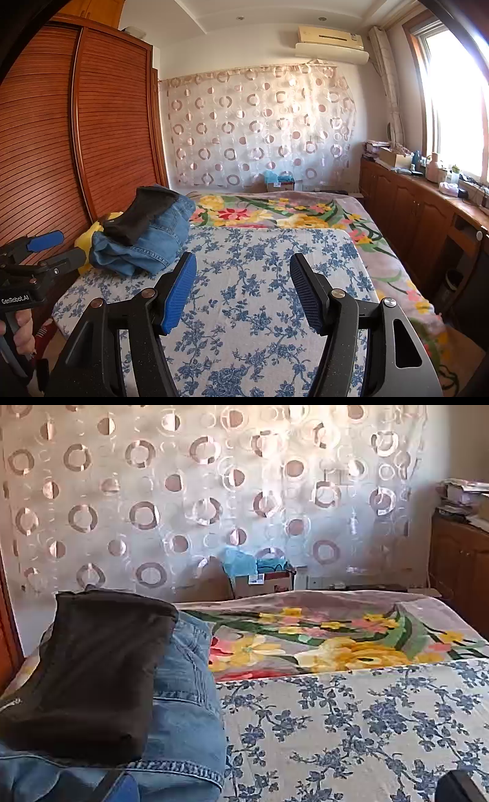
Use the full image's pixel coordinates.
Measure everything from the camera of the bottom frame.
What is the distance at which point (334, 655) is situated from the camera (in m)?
1.171

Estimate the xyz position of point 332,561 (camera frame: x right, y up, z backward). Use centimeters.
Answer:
(47.3, 23.2, -225.3)

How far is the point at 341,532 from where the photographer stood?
7.263ft

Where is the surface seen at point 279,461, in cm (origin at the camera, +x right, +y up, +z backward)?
(16.6, 73.2, -209.4)

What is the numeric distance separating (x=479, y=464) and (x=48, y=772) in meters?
2.622

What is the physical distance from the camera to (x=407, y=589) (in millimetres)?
2301

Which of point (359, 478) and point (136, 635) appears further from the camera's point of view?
point (359, 478)

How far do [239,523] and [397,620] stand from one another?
1084 millimetres

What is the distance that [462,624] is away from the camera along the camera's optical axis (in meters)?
1.337

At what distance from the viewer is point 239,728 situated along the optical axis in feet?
1.443

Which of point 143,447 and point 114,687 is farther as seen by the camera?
point 143,447

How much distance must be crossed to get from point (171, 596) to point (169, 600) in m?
0.021

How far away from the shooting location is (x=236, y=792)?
1.145 feet

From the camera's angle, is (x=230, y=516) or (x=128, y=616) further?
(x=230, y=516)

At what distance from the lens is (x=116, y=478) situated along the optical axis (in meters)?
2.020

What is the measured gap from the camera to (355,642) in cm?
124.2

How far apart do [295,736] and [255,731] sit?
0.043 metres
